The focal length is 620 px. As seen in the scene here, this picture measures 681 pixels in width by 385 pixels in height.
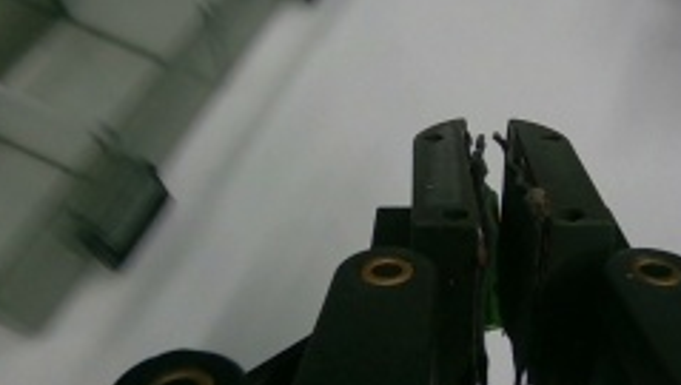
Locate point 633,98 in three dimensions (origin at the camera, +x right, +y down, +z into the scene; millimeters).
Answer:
(113, -36, 225)

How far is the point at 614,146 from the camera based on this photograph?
0.21m

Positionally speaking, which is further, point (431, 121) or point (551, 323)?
point (431, 121)

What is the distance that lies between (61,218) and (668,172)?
0.633ft

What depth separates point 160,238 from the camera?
0.653 ft

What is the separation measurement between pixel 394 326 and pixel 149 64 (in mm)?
184

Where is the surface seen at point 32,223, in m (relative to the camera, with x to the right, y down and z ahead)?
(-0.071, 0.007, 0.156)

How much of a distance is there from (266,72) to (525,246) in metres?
0.16

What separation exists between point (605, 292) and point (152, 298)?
15.0 centimetres

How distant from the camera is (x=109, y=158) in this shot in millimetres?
167

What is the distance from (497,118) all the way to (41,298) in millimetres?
151

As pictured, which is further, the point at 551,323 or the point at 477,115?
the point at 477,115

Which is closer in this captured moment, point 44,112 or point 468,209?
point 468,209

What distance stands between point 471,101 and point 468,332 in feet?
0.50

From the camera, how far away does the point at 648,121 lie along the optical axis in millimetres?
220

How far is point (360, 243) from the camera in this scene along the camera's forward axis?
0.20 metres

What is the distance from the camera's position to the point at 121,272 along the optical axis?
195 mm

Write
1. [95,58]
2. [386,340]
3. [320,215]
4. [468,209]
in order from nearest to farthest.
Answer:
1. [386,340]
2. [468,209]
3. [320,215]
4. [95,58]

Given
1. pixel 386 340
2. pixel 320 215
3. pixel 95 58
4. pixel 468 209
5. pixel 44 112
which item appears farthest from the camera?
pixel 95 58

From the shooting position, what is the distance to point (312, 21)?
0.773 feet

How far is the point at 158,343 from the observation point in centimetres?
18.6

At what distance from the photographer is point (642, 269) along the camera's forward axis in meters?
0.07

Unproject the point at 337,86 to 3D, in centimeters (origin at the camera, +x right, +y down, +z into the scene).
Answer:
(0.0, -3.8, 22.4)
